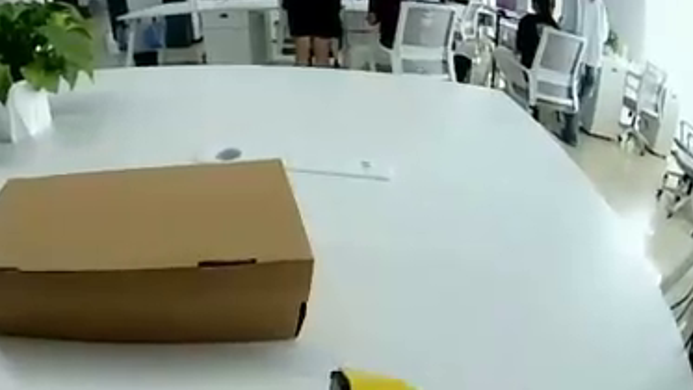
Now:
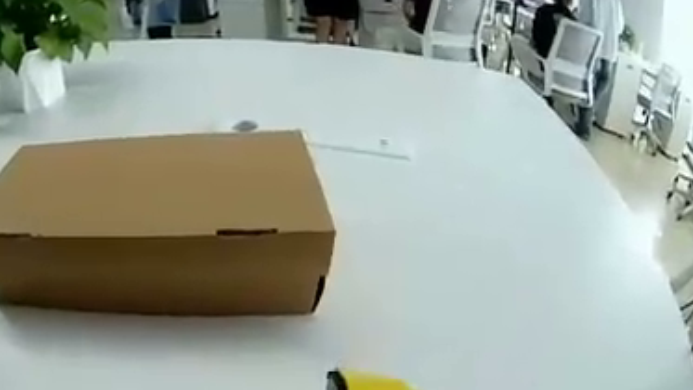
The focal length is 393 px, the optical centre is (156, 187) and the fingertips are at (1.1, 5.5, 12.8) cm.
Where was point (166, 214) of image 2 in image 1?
[149, 247]
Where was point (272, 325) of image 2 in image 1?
[256, 351]
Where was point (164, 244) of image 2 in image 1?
[148, 275]
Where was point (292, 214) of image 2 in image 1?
[271, 243]
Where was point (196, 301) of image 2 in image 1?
[181, 329]
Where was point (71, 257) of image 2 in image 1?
[59, 289]
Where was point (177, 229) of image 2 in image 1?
[160, 261]
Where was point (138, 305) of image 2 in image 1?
[125, 334]
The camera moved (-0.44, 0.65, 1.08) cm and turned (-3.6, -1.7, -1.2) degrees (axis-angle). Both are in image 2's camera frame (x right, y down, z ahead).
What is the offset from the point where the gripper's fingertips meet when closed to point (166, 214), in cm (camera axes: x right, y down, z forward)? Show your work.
In image 1: (149, 247)
Lens distortion: small
With the camera's turn undone = (149, 247) rotated by (3.6, 1.7, 1.2) degrees = (160, 222)
Shift in y = 222 − 214 = 8 px, too small to triangulate
Depth by eye ≈ 27.9 cm
Right of the camera = (x − centre x) × depth ÷ focal length = (166 − 156) × 27.9 ÷ 393 = 0.7 cm
Down from the camera = (y − centre y) × depth ÷ focal length = (214 − 187) × 27.9 ÷ 393 = 1.9 cm
From the fingertips = (right, down, depth) − fingertips = (0.7, 1.9, 27.9) − (1.1, 5.5, 12.8) = (-0.4, -3.6, 15.1) cm
Between the fingers? no
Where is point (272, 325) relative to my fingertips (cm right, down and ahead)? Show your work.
In image 1: (256, 351)
Lens distortion: too large to triangulate
Depth by eye ≈ 28.7 cm
Right of the camera ≈ 9.1 cm
Down from the camera ≈ 11.0 cm
From the fingertips = (right, down, depth) − fingertips = (9.1, 11.0, 28.7) − (1.1, 5.5, 12.8) = (8.0, 5.5, 15.9) cm
Between the fingers? no
